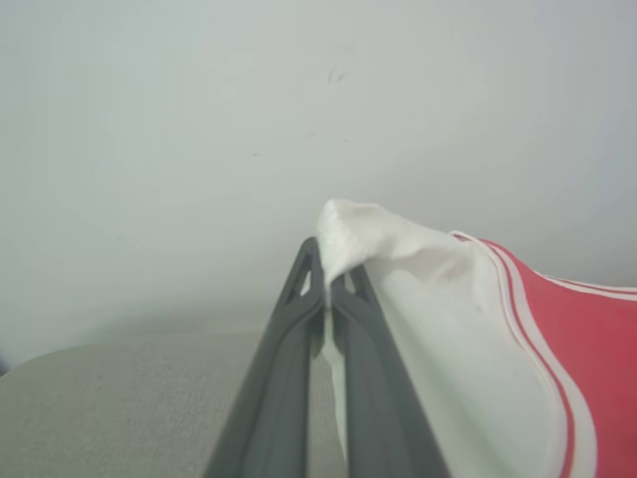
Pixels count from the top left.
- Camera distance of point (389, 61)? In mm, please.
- 381 millimetres
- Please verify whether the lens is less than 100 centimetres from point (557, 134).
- yep
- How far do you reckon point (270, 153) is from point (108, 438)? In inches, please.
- 13.0 inches
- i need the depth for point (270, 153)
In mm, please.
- 448 millimetres
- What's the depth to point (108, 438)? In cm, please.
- 32.7 centimetres
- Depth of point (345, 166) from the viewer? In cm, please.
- 45.1 centimetres
